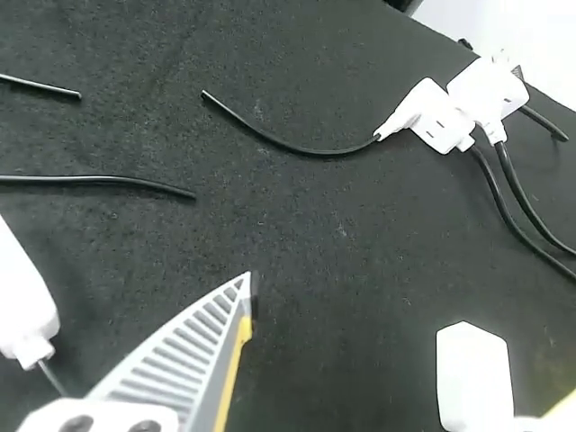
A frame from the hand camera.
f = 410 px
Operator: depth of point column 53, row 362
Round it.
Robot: 15cm
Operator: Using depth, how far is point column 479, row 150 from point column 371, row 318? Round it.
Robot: 17cm
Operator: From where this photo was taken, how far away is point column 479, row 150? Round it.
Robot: 30cm
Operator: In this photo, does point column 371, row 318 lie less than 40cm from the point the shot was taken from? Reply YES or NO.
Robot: YES
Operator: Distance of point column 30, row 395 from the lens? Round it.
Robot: 14cm
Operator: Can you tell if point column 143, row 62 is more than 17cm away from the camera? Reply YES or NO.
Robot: YES
